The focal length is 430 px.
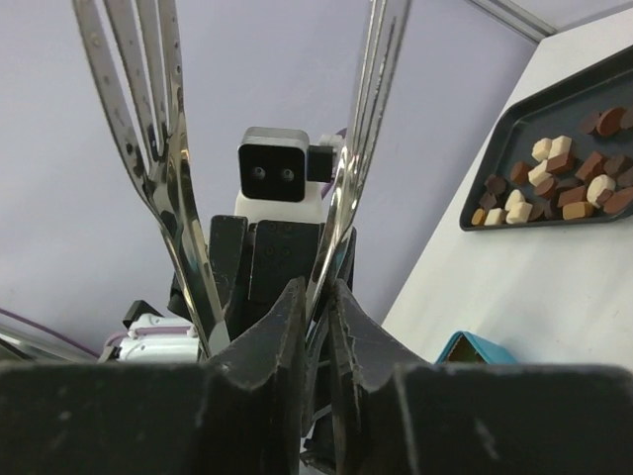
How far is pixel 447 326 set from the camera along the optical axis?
671mm

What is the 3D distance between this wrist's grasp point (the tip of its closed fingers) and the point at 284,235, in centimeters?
11.4

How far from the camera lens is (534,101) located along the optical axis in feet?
2.275

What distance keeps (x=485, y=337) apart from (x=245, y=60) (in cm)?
63.1

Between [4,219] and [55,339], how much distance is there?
0.270 metres

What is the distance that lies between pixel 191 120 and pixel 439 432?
33.83 inches

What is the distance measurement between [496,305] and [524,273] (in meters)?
0.059

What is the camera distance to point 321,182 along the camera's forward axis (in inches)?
10.88

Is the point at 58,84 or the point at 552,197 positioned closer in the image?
the point at 552,197

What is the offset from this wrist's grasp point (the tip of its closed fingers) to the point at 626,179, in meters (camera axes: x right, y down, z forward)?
(0.326, -0.078, 0.292)

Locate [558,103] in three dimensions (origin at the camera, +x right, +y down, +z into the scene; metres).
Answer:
(0.376, -0.208, 0.656)

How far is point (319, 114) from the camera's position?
32.81 inches

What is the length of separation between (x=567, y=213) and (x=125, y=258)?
788mm

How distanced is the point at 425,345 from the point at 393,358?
0.667 metres

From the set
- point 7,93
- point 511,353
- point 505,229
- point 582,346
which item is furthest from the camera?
point 7,93

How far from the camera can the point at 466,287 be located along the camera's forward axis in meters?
0.670

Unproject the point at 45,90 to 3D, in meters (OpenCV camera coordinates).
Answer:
(-0.497, -0.270, 0.787)

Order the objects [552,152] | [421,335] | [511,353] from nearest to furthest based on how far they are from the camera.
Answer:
[511,353], [552,152], [421,335]

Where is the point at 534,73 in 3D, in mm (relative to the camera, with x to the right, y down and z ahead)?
(394, -296, 763)

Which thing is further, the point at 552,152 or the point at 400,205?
the point at 400,205

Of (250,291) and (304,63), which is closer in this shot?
(250,291)

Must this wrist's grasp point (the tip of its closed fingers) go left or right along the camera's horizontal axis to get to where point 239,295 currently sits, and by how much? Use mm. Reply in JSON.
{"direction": "left", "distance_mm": 42}

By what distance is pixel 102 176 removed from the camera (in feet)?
2.731

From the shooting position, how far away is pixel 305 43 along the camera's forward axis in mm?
799

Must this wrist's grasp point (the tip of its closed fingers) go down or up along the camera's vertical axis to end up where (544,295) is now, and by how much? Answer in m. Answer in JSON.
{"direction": "down", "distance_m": 0.051}

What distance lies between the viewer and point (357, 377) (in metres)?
0.068

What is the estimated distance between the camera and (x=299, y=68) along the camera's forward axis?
810mm
